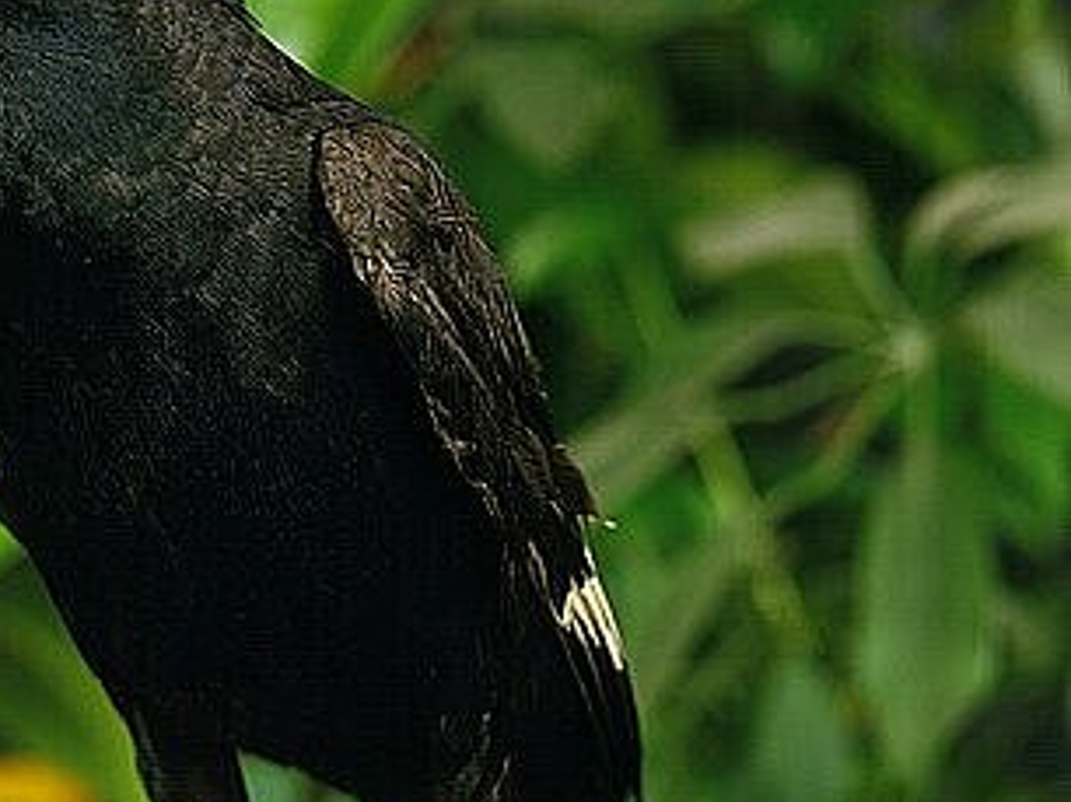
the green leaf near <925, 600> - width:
3.2 cm
